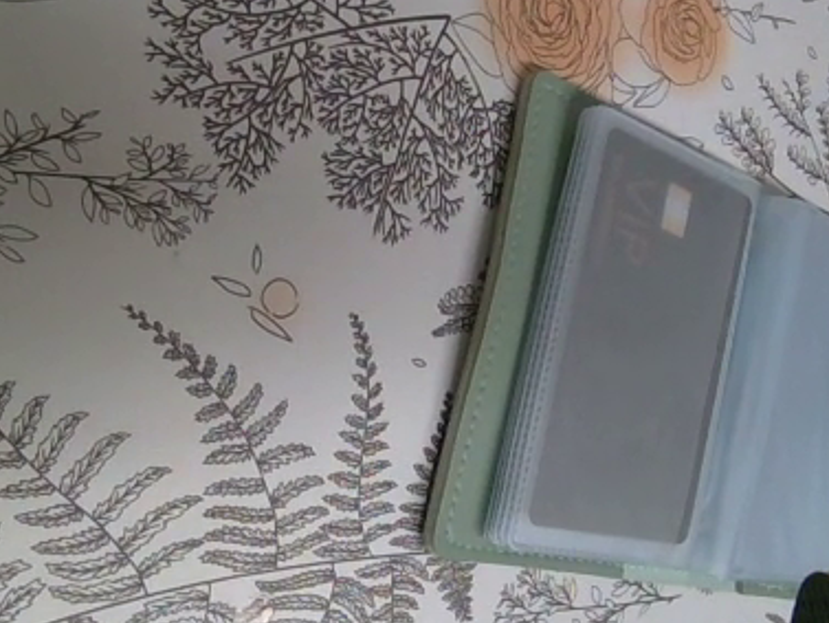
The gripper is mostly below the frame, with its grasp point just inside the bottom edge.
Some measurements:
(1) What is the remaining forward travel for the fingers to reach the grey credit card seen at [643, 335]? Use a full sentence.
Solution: The remaining forward travel before the fingers are even with the grey credit card seen at [643, 335] is 9.9 centimeters.
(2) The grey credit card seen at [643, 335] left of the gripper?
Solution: No
